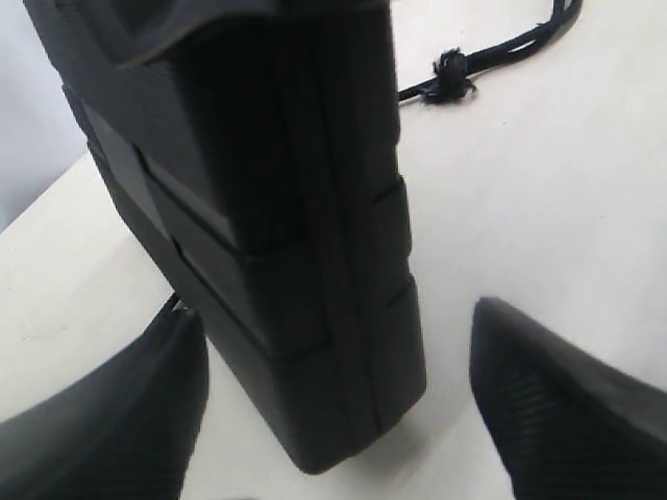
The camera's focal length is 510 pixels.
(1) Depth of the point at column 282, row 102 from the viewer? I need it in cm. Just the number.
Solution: 11.2
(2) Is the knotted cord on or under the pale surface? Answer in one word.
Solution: On
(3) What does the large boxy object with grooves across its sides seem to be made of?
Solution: It seems to be made of hard plastic.
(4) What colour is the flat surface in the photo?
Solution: Off-white
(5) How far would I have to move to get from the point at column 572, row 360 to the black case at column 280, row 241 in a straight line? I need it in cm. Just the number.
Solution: 6.9
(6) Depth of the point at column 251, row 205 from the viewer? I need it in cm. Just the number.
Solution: 11.9
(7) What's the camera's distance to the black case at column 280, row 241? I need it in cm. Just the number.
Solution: 12.7
